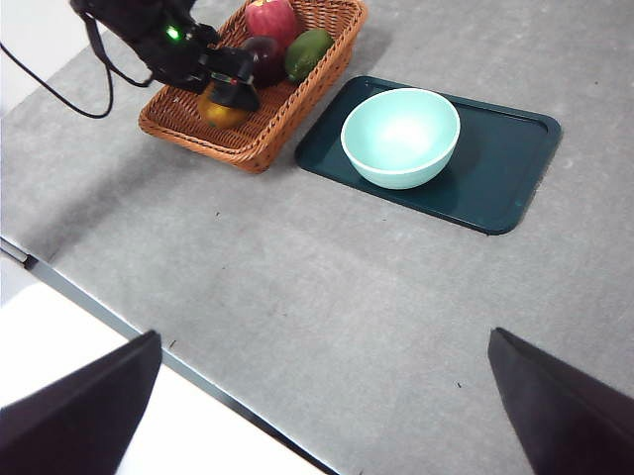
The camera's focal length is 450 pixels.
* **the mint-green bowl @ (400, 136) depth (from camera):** 0.507 m
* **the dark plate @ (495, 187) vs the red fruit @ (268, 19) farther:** The red fruit
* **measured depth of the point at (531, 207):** 0.441 m
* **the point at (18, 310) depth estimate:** 0.508 m
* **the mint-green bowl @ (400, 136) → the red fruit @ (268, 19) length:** 0.249 m
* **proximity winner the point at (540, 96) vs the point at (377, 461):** The point at (377, 461)
